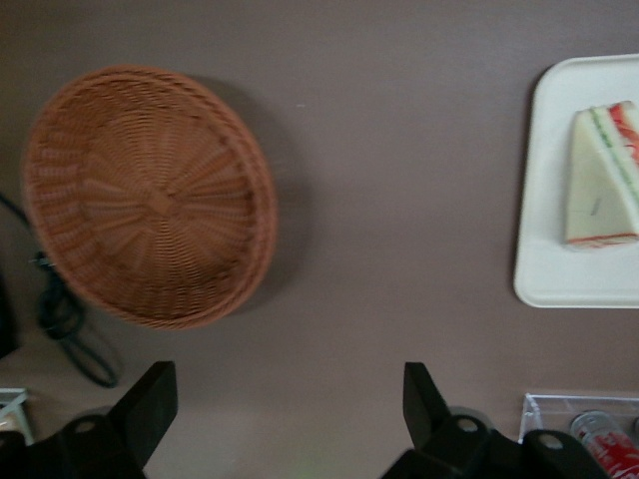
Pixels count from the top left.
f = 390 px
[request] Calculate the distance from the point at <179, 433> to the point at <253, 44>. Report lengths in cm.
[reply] 54.7 centimeters.
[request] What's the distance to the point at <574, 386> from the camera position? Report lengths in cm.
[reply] 48.3 centimeters.
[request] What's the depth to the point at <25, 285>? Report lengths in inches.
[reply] 21.0 inches.
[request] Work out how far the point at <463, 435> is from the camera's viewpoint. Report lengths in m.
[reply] 0.100 meters.
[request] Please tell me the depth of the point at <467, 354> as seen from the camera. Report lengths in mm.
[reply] 487 millimeters.
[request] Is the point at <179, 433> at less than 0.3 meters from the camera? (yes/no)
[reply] No.
